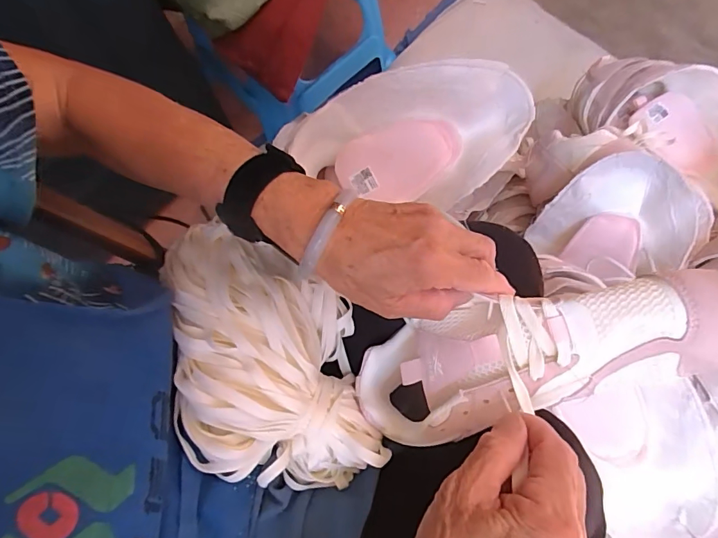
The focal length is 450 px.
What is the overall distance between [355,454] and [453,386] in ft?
0.28

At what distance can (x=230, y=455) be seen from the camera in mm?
296

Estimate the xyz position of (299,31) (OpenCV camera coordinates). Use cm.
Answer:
(-7.8, -31.4, 59.2)

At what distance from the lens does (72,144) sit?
0.31 m

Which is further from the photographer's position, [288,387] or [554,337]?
[288,387]

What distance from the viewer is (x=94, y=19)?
58.4 centimetres

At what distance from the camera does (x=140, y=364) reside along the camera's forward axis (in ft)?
0.97

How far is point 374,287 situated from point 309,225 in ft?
0.18

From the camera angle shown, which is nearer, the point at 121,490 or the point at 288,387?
the point at 121,490

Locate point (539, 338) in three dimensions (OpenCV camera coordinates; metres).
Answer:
(0.108, 0.042, 0.268)

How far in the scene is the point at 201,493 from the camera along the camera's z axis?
1.004 ft

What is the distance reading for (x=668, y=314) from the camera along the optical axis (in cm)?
22.9

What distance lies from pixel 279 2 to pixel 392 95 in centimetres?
25.9

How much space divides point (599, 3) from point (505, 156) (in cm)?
76.5

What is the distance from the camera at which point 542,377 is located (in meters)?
0.27

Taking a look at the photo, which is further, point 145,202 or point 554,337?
point 145,202

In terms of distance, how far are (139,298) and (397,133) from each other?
283 mm

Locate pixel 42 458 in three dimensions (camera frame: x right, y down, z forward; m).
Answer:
(-0.161, 0.096, 0.228)

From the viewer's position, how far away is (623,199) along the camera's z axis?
52.1 centimetres

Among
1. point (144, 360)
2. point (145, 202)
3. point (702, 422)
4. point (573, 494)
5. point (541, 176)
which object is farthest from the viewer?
point (145, 202)

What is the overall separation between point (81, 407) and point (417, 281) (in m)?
0.20

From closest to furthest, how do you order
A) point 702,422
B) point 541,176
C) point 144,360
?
point 144,360 → point 702,422 → point 541,176

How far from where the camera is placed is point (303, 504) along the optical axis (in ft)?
1.11
